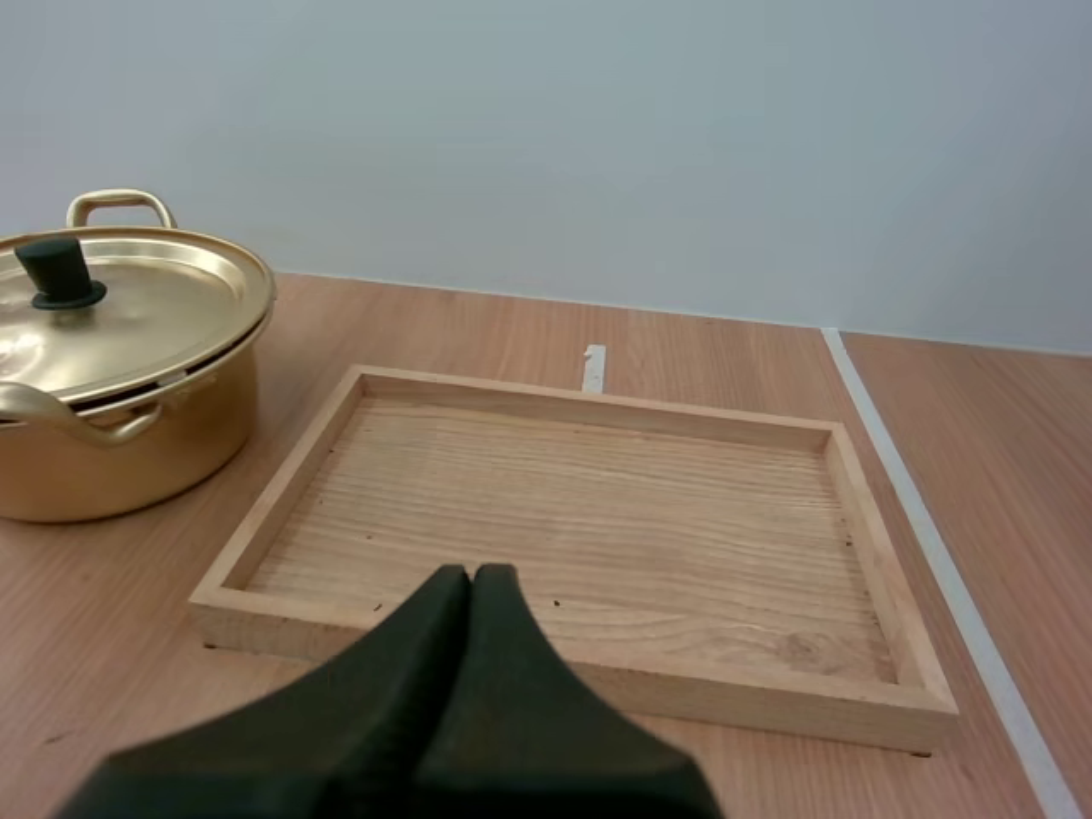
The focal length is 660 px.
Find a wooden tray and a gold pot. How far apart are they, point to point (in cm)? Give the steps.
Wooden tray: pixel (703, 555), depth: about 27.9 cm
Gold pot: pixel (130, 331), depth: about 27.3 cm
Gap across the image: about 25.8 cm
Depth gap = 27.9 - 27.3 = 0.6 cm
Straight-line distance = sqrt(gap across the image^2 + depth gap^2) = sqrt(25.8^2 + 0.6^2) = 25.8 cm
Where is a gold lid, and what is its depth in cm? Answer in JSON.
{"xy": [188, 294], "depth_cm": 31.1}
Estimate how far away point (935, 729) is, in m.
0.22
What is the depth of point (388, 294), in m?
0.47
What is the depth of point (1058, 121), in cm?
38.0
